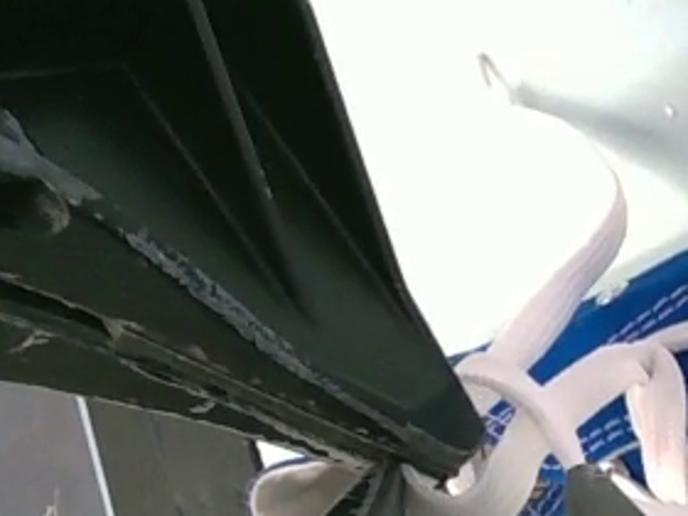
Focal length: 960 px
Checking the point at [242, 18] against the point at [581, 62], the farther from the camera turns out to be the point at [581, 62].
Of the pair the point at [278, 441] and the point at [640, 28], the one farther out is the point at [640, 28].
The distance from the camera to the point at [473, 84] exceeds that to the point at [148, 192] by 0.168 metres.
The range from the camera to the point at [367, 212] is 0.155 metres.
